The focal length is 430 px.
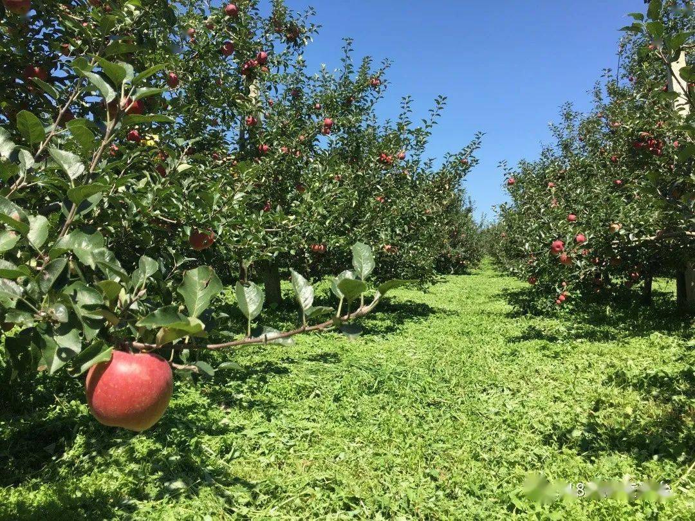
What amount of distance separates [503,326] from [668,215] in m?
2.87

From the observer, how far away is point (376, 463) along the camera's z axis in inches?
106

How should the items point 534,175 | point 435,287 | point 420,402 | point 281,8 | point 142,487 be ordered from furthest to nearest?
1. point 435,287
2. point 534,175
3. point 281,8
4. point 420,402
5. point 142,487

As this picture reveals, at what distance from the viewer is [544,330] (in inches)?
236

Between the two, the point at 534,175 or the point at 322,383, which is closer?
the point at 322,383

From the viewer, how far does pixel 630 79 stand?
25.9 feet

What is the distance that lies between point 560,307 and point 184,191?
6.80 m

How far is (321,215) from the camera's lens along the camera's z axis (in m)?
5.54

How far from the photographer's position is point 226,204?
8.07 feet

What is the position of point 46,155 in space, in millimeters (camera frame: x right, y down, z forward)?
(-997, -347, 1435)

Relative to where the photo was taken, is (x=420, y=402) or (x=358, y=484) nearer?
(x=358, y=484)

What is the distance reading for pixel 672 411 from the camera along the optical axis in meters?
3.16

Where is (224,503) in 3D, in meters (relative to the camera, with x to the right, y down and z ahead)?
(-0.65, 1.29, 2.30)

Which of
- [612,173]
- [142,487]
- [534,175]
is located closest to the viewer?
[142,487]

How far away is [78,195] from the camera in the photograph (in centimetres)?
92

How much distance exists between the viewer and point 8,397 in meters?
3.27

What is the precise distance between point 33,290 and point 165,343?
0.29m

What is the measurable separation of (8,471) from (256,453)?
4.57 feet

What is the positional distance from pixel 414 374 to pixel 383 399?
0.72 meters

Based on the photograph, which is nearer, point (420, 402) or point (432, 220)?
point (420, 402)

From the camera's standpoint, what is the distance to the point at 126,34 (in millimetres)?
1956

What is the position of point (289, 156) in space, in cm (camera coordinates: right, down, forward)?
(-81, -144, 599)

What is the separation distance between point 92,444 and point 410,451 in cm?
207
